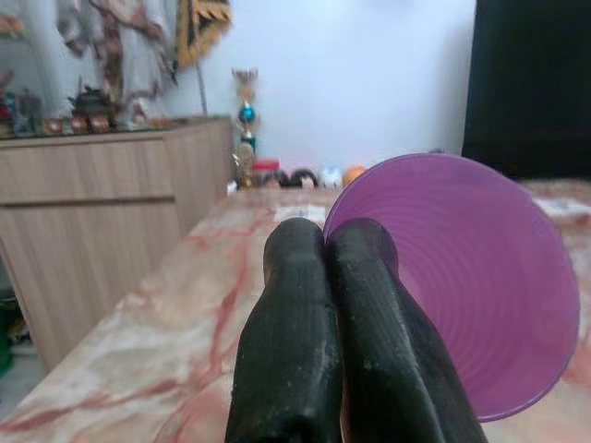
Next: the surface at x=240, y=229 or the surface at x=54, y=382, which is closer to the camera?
surface at x=54, y=382
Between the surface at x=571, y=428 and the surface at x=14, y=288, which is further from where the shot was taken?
surface at x=14, y=288
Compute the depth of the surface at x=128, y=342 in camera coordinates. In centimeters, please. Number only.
37.5
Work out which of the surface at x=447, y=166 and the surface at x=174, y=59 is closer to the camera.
surface at x=447, y=166
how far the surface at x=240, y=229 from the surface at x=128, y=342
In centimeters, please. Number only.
33.9
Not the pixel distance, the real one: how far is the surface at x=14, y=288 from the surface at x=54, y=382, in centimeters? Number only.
99.1
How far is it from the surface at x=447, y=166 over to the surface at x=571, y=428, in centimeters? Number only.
26.7
